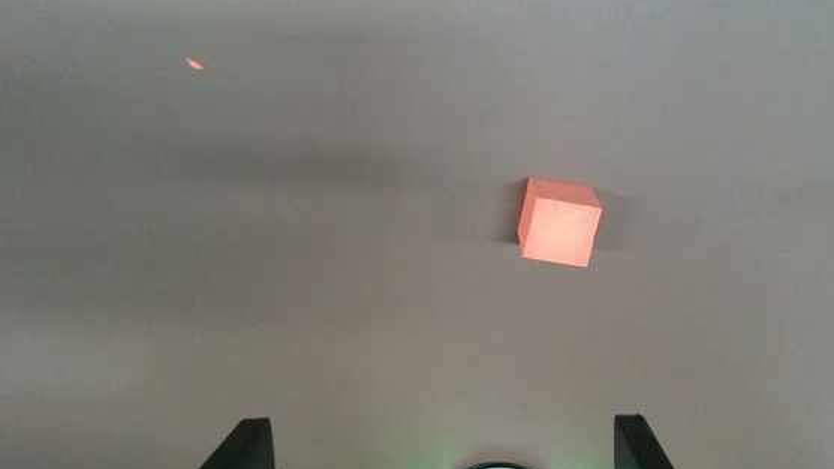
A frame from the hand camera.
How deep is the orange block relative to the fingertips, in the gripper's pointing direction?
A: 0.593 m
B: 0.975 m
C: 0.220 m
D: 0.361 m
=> D
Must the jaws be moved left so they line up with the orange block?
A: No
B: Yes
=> A
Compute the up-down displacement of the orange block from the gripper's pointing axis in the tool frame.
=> 0.020 m up
